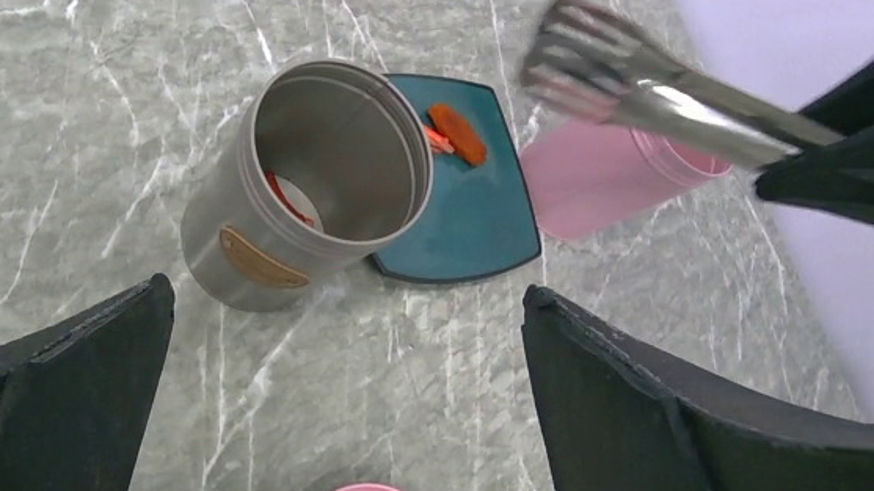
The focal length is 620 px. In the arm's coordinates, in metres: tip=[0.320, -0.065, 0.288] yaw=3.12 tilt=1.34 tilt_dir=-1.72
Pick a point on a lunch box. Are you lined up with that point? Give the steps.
Lunch box: pixel (325, 181)
Where the gripper would land if lowered straight down: (156, 416)
Error right in the image ~ 0.085 m
Error up in the image ~ 0.160 m
Image right, in the arm's axes = (cos(yaw), sin(yaw)) = (cos(3.12), sin(3.12)) = (-1.000, 0.022)
Image up, in the arm's axes = (-sin(yaw), cos(yaw)) = (-0.022, -1.000)
Move = error right * image right + error up * image up = 0.085 * (-1.000, 0.022) + 0.160 * (-0.022, -1.000) = (-0.089, -0.158) m
Goal = tip + move = (0.320, -0.065) + (-0.089, -0.158) = (0.231, -0.223) m
Length of the move = sqrt((-0.089)**2 + (-0.158)**2) = 0.181 m
Lined up (within 0.02 m)? 0.181 >= 0.02, so no
